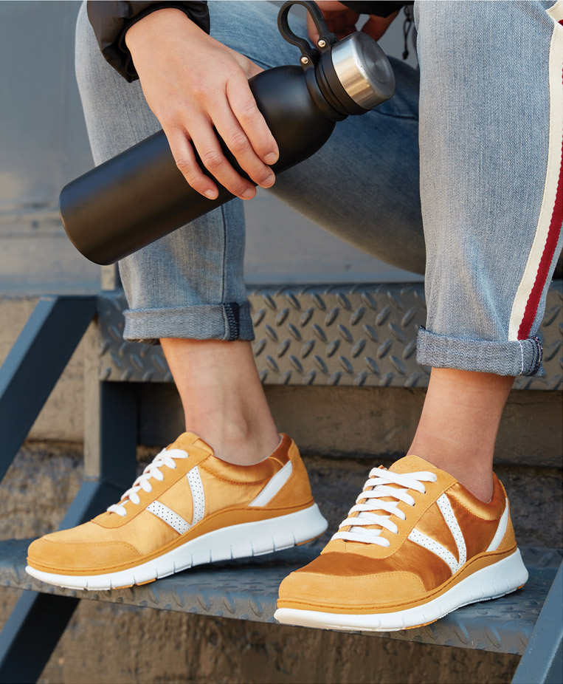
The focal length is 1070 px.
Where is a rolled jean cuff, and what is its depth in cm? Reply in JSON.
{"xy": [190, 323], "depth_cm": 97.9}
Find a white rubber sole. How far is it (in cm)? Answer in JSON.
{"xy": [205, 550], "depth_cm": 94.5}
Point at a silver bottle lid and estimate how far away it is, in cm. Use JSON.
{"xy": [363, 70], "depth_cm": 78.8}
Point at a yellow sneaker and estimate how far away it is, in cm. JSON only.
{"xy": [185, 518], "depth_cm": 92.8}
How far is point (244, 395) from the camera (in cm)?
99.6
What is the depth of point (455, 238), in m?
0.82
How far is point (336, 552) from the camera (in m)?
0.81
